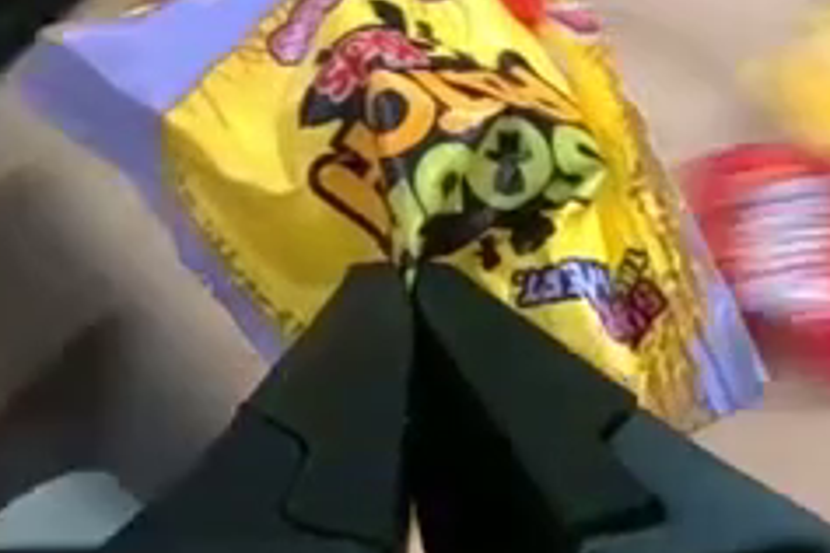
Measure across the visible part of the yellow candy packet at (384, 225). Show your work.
Physical span ≈ 4.9 cm
Edges: (226, 304), (628, 105)
Apparent span = √((628 - 226)² + (304 - 105)²) = 449 px
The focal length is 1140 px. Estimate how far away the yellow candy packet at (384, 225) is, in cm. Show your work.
Depth = focal length · physical span / apparent span = 1140 · 4.9 / 449 = 12.4 cm
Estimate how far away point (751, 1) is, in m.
0.412
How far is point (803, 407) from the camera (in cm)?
31.6
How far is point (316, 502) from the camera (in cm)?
6.2
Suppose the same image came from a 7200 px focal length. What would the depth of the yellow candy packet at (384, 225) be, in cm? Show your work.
Depth = focal length · physical span / apparent span = 7200 · 4.9 / 449 = 78.6 cm
